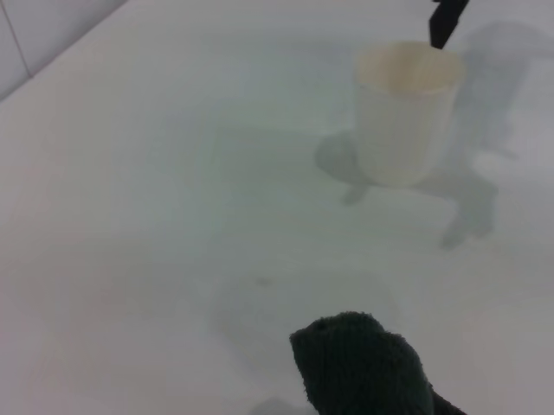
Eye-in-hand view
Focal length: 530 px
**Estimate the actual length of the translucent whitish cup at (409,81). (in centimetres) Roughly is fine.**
10

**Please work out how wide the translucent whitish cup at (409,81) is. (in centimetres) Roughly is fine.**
6

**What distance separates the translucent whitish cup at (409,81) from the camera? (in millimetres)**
363

